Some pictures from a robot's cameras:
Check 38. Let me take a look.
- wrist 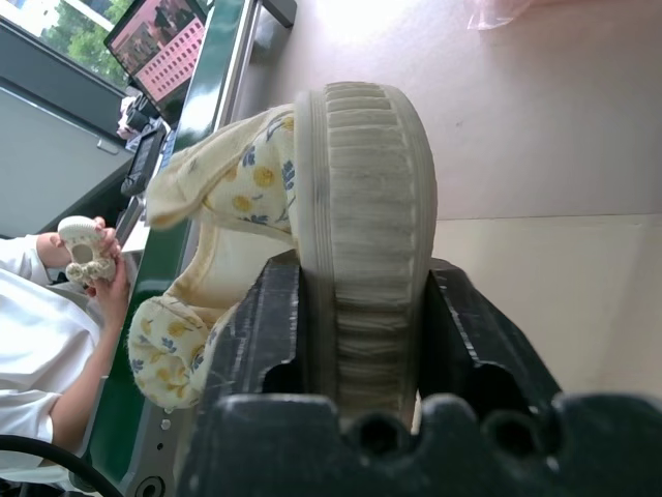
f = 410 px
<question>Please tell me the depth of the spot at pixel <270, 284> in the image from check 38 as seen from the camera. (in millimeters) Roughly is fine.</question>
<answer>75</answer>
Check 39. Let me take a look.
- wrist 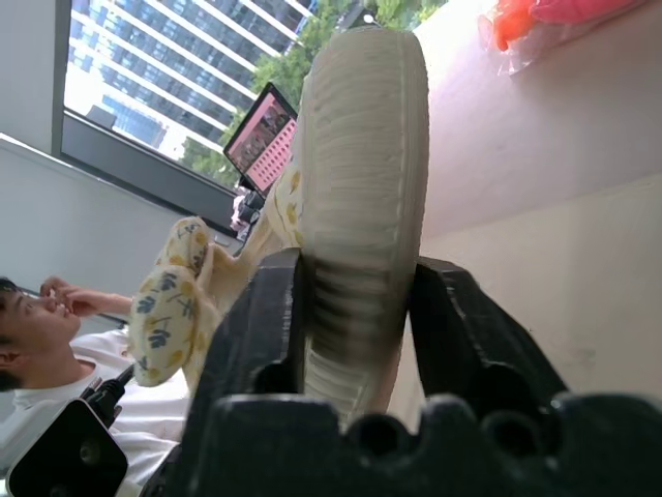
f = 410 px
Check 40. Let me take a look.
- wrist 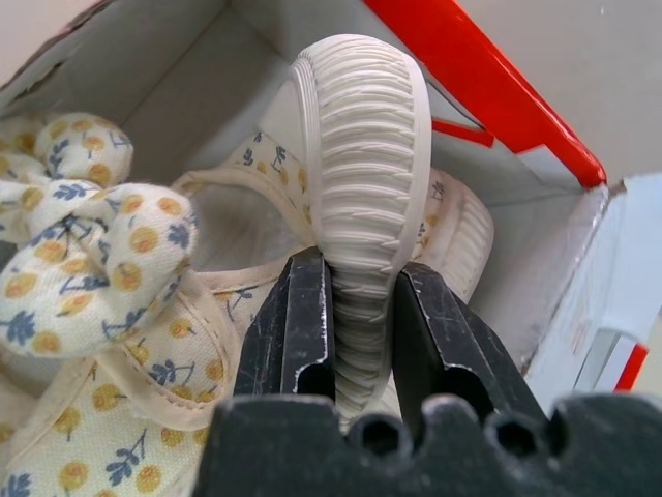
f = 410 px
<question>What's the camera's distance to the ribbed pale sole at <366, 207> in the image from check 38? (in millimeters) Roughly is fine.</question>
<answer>75</answer>
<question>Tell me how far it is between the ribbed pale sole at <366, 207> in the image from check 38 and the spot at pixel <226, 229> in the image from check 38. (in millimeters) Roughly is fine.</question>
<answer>70</answer>
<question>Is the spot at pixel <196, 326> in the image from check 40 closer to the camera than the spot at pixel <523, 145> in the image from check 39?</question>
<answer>Yes.</answer>
